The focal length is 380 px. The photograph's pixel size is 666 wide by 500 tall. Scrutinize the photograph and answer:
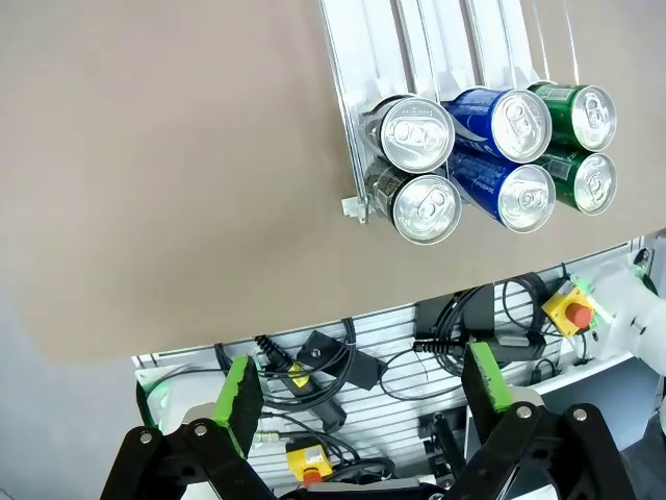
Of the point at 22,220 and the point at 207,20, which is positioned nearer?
the point at 207,20

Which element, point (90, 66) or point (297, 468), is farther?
point (297, 468)

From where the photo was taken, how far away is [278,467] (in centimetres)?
72.6

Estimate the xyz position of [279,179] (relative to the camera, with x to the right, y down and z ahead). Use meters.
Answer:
(-0.053, -0.075, 0.372)

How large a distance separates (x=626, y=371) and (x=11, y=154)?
46.48 inches

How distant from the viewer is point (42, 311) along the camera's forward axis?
40.5 centimetres

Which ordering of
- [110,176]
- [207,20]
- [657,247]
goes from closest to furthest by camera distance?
1. [207,20]
2. [110,176]
3. [657,247]

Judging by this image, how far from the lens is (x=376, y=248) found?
40.9cm

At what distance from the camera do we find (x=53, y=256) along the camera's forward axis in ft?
1.24

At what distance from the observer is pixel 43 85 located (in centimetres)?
30.3

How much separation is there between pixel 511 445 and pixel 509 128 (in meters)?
0.21

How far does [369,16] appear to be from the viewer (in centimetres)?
31.0

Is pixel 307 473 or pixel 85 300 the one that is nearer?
pixel 85 300

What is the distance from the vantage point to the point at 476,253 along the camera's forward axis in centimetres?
42.2

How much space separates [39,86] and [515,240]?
59.1 centimetres

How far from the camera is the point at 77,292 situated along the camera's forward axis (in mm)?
398

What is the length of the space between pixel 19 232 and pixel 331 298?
411 millimetres

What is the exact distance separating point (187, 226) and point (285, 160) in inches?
4.94

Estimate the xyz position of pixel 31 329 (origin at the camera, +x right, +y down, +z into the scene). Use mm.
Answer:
(-434, 109, 414)

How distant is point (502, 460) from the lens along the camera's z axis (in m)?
0.07

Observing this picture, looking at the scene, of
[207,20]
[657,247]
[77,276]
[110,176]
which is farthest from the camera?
[657,247]

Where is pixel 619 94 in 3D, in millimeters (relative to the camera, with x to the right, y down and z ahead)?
(374, -208, 356)

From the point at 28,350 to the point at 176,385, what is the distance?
155.9 cm
